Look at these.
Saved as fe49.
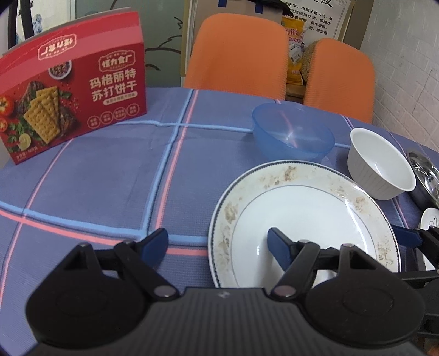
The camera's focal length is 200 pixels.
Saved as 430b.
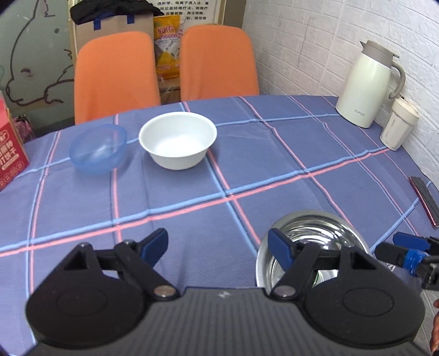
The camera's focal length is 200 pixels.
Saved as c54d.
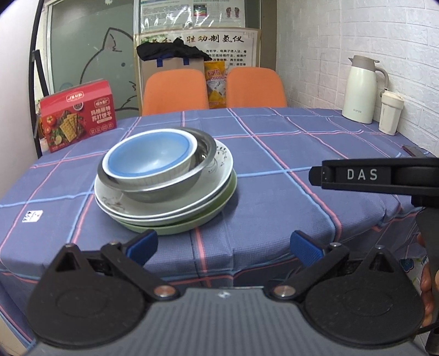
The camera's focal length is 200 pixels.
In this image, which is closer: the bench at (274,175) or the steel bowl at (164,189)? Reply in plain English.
The steel bowl is closer.
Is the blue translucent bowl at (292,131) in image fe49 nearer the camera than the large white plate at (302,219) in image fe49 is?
No.
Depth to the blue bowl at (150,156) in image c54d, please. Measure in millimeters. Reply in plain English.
Its depth is about 265 millimeters.
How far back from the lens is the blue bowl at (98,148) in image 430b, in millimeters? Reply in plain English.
I'd estimate 314 millimeters.
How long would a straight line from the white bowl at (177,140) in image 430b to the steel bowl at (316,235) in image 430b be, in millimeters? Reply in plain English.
Around 260 millimeters.
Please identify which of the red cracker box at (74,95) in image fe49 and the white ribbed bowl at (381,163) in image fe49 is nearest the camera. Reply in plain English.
That would be the red cracker box.
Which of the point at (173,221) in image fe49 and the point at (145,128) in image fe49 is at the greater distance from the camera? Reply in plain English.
The point at (145,128) in image fe49, by depth.
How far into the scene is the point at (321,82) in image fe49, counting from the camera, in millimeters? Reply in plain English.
The camera is 694 millimeters from the point at (321,82) in image fe49.
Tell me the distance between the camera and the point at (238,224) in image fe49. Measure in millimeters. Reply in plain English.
Somewhere near 160 millimeters.
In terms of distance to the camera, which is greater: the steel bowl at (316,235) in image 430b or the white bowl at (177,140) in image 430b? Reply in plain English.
The white bowl is the farther one.
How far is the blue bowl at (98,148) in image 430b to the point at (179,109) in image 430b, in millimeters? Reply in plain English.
Around 193 millimeters, point to point.
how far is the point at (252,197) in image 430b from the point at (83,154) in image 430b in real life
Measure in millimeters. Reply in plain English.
Straight line: 287 millimeters.
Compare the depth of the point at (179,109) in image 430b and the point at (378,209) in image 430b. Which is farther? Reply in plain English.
The point at (179,109) in image 430b, by depth.
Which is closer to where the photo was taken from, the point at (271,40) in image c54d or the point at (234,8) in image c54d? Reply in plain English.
The point at (234,8) in image c54d is closest.
